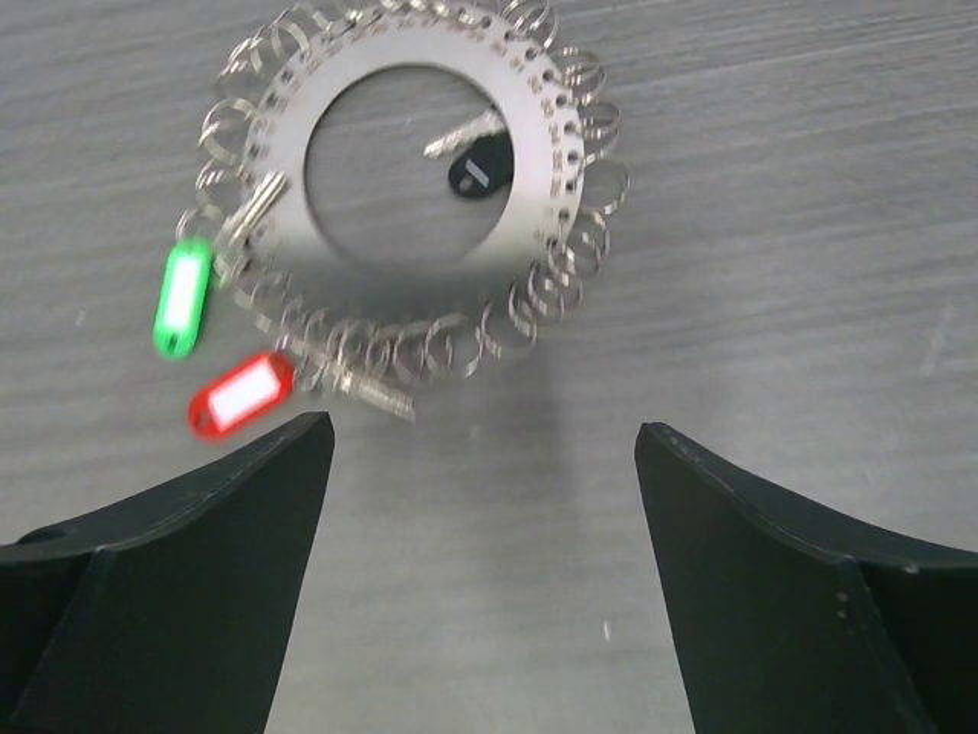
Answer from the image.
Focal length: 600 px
- what's the side-to-side gap from the fingers to the green-tagged key at pixel (x=188, y=263)
a. 12 centimeters to the right
b. 12 centimeters to the left
- b. 12 centimeters to the left
- What's the approach-axis offset to the black key tag from the fingertips?
a. 3 centimeters
b. 13 centimeters
c. 6 centimeters
d. 2 centimeters
- b. 13 centimeters
- distance left right from fingers to the red-tagged key at pixel (x=255, y=386)?
a. 9 centimeters to the left
b. 9 centimeters to the right
- a. 9 centimeters to the left
- What is the forward (approach-axis) distance from the jaw tips to the red-tagged key at pixel (x=255, y=386)?
a. 6 centimeters
b. 14 centimeters
- a. 6 centimeters
- How far forward is the green-tagged key at pixel (x=188, y=263), measured from the fingertips along where the gripper points?
a. 10 centimeters
b. 22 centimeters
- a. 10 centimeters
